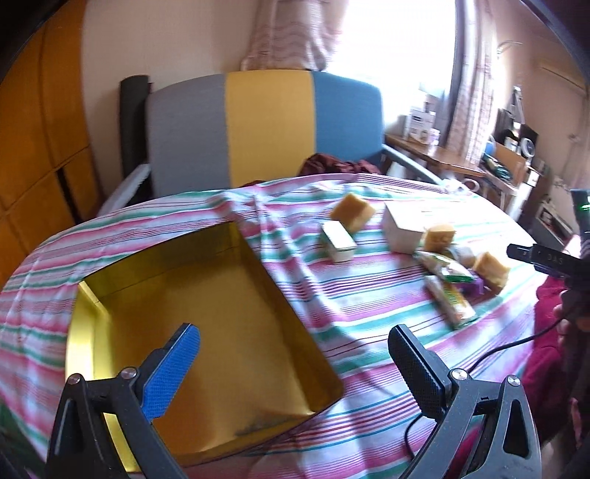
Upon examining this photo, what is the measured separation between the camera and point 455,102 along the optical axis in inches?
41.05

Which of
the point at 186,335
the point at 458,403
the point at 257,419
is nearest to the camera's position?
the point at 458,403

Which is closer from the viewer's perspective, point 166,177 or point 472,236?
point 472,236

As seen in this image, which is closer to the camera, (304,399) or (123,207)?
(304,399)

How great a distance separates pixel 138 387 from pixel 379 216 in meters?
0.50

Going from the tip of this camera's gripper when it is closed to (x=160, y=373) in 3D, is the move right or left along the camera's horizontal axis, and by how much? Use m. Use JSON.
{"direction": "left", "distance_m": 0.051}

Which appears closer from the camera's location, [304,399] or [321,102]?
[304,399]

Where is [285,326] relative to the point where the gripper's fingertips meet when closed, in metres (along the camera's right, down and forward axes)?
(-0.009, 0.046, 0.128)

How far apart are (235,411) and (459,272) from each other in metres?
0.35

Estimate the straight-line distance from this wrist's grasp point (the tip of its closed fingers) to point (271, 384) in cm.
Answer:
12.7

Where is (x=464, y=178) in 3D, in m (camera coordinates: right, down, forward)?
(0.986, -0.456, 0.974)

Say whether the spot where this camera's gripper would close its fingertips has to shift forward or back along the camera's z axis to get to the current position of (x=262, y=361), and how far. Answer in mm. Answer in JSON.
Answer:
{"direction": "forward", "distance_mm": 98}

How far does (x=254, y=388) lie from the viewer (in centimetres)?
20.5

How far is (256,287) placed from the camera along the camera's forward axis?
11.93 inches

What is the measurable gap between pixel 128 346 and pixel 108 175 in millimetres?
1342

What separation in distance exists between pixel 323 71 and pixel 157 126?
83.4 centimetres

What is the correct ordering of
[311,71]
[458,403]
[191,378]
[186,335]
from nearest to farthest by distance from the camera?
[458,403]
[186,335]
[191,378]
[311,71]

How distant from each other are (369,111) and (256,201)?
880 millimetres

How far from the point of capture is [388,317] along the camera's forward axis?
27.0 cm

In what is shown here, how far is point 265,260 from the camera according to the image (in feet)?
1.10

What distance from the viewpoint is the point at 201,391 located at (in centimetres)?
19.6

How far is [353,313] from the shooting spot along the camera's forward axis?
10.78 inches

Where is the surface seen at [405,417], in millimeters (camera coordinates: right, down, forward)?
(117, 166, 171)

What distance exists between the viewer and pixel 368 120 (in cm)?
92.0

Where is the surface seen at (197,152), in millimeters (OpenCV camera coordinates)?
(-414, -456, 842)

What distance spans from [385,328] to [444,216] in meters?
0.43

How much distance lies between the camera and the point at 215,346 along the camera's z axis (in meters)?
0.24
